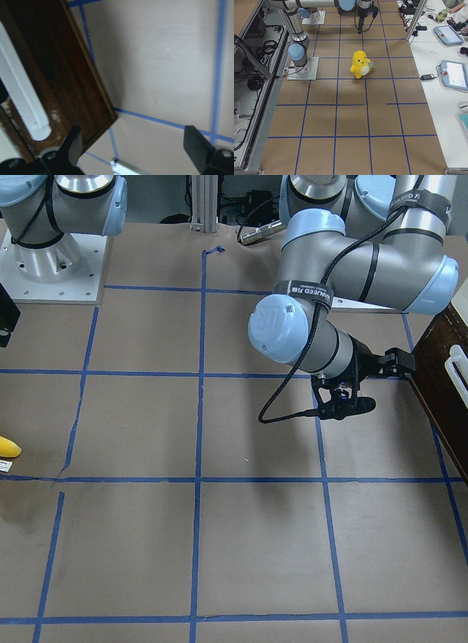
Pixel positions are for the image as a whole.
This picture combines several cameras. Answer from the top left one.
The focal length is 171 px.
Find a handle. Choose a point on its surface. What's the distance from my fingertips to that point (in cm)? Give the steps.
Where the fingertips would meet: at (132, 128), depth ≈ 15.9 cm
Handle: at (21, 99), depth ≈ 24.1 cm
Ahead = object depth − fingertip depth = 24.1 − 15.9 = 8.2 cm
Right of the fingertips ≈ -15.0 cm
Down from the fingertips ≈ -2.2 cm
Total distance = √(ahead² + right² + down²) = √(8.2² + (-15.0)² + (-2.2)²) = 17.2 cm
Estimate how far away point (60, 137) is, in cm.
29.8
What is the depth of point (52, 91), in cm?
29.7
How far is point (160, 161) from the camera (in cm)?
40.2
